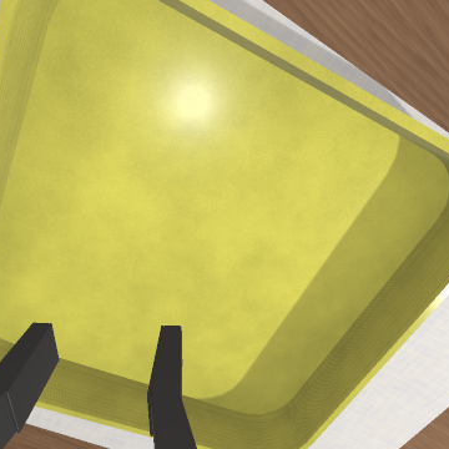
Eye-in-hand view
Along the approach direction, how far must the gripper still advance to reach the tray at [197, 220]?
74 millimetres

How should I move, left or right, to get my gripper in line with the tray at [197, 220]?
Right

